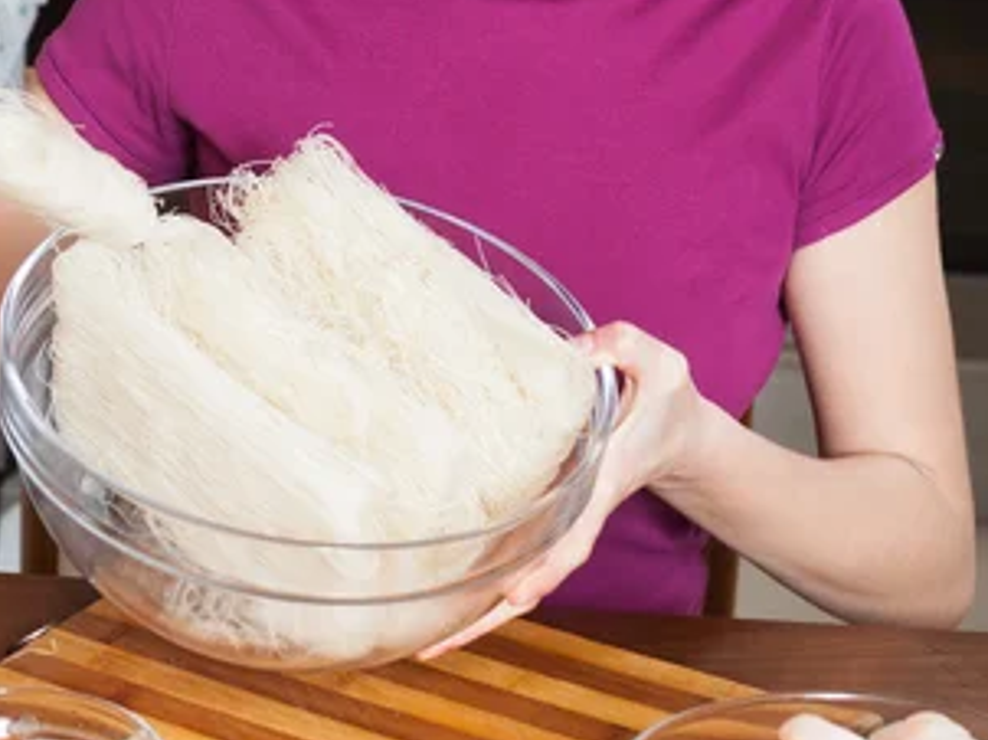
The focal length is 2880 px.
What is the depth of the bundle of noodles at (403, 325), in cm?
122.3
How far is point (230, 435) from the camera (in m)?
1.15
